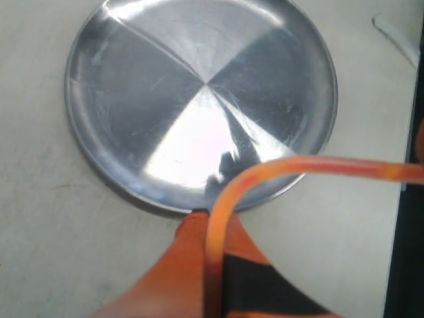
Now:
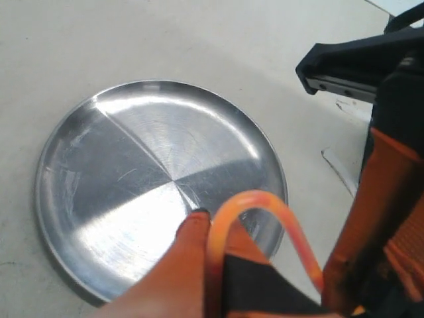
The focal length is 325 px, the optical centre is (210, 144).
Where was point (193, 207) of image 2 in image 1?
[232, 108]
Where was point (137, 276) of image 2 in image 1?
[188, 182]
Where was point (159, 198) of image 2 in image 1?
[195, 104]
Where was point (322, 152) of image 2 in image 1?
[373, 19]
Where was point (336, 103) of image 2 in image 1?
out of view
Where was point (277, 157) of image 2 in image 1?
[320, 35]
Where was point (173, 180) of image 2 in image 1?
[205, 83]
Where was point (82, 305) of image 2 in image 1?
[141, 214]
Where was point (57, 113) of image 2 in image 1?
[70, 32]
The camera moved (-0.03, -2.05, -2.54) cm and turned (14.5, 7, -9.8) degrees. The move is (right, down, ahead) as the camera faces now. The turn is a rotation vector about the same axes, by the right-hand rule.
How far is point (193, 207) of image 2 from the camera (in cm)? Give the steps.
Match in image 1: (232, 108)
Lens distortion: small
Corrected for the turn = (232, 108) rotated by (-14.5, -7, 9.8) degrees = (191, 191)
Parallax in y = 191 - 207 = -16 px
Pixels from centre = 191 - 144 = 47 px
Depth = (focal length × move down - pixels from centre × move ahead) / parallax = (325 × (-2.05) - 47 × (-2.54)) / (-16) = (-666.25 - (-119.38)) / (-16) = -546.87 / (-16) = 34.2 cm
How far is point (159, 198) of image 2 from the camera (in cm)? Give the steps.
Match in image 1: (195, 104)
Lens distortion: small
Corrected for the turn = (195, 104) rotated by (-14.5, -7, 9.8) degrees = (155, 181)
Parallax in y = 181 - 198 = -17 px
Pixels from centre = 181 - 144 = 37 px
Depth = (focal length × move down - pixels from centre × move ahead) / parallax = (325 × (-2.05) - 37 × (-2.54)) / (-17) = (-666.25 - (-93.98)) / (-17) = -572.27 / (-17) = 33.7 cm
